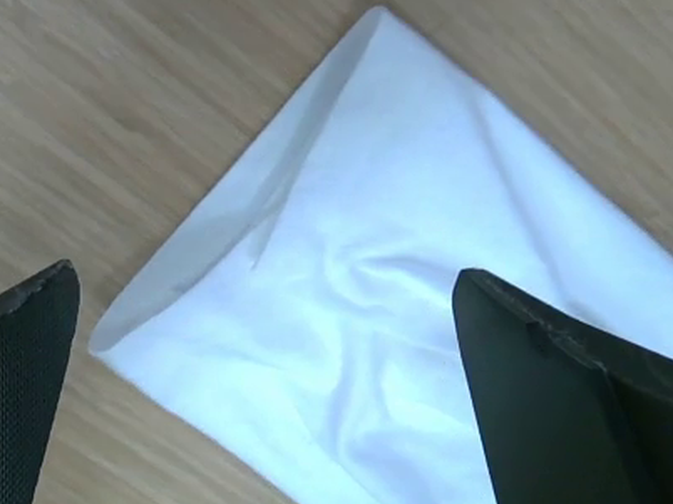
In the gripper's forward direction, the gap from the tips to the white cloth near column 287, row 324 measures 6.3 cm.
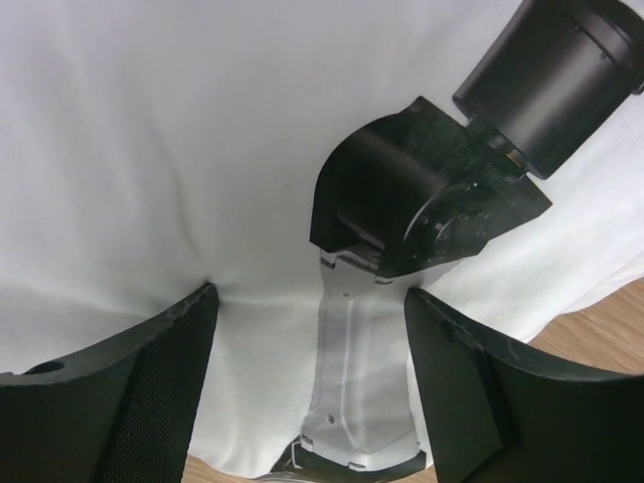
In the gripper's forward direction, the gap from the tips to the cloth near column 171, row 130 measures 1.9 cm.
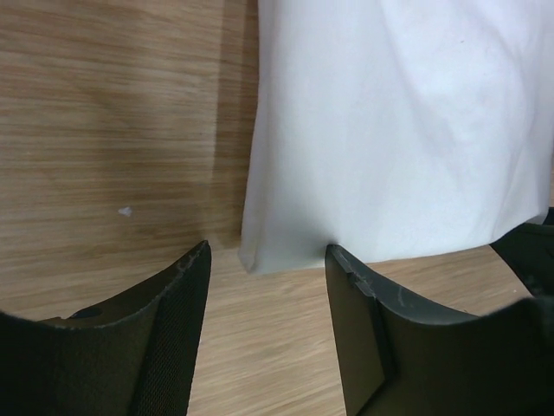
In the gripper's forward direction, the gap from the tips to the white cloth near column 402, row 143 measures 3.8 cm.
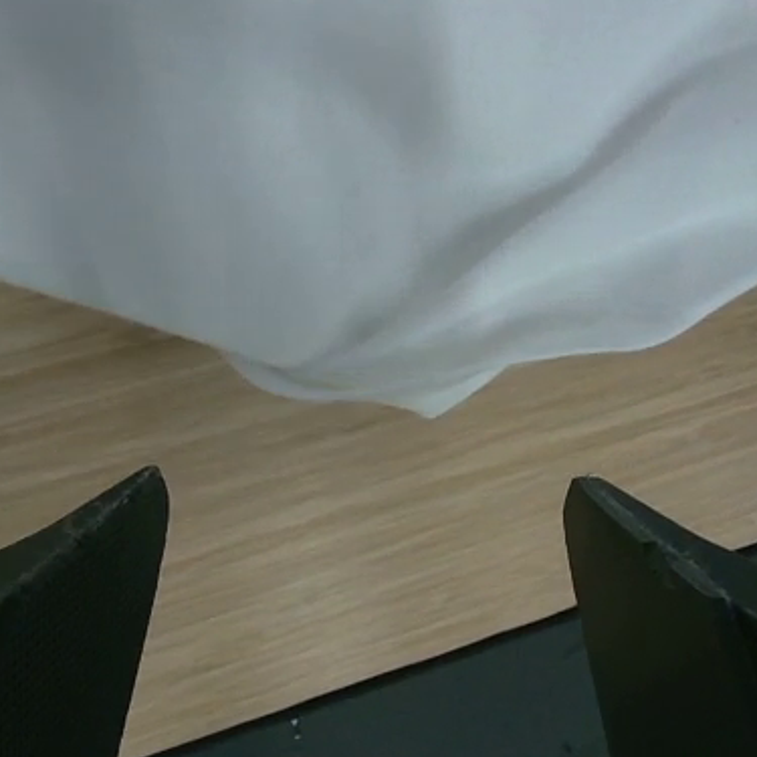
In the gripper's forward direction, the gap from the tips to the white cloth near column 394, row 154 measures 7.8 cm.
